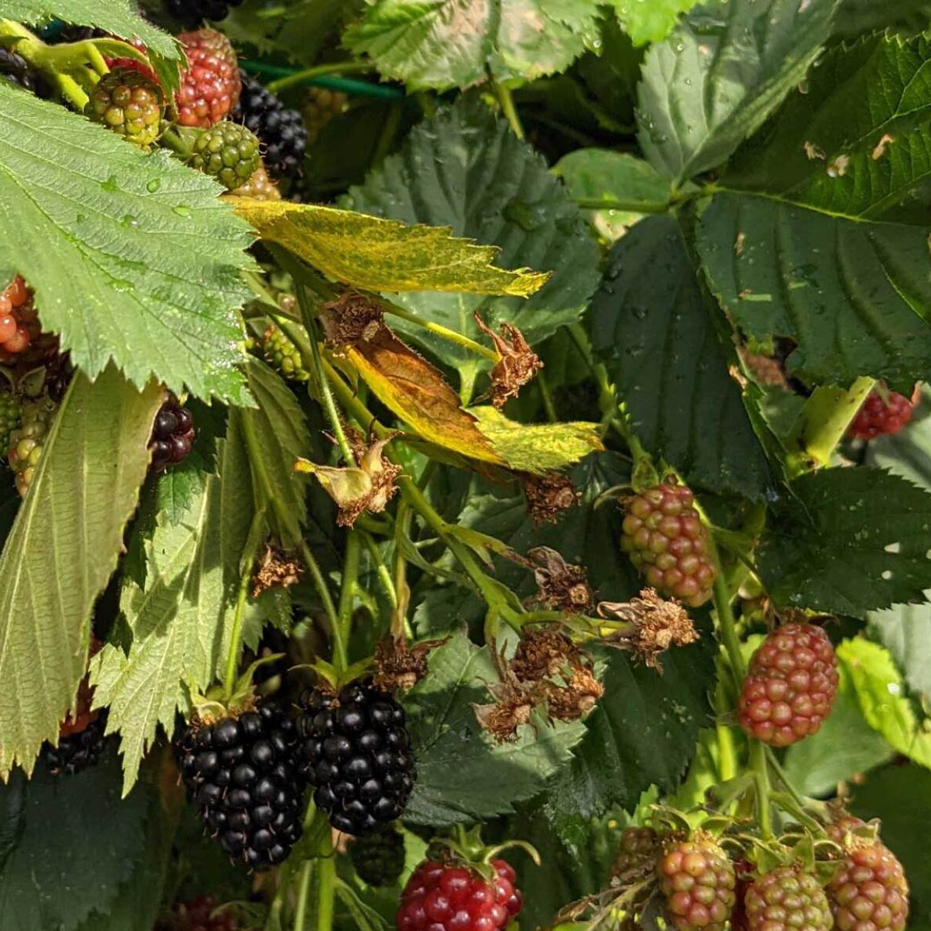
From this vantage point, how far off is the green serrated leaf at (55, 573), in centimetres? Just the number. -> 20.2
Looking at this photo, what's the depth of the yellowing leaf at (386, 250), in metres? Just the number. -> 0.199
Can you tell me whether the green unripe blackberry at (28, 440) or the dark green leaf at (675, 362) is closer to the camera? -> green unripe blackberry
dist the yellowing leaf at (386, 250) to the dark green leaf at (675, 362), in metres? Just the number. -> 0.090
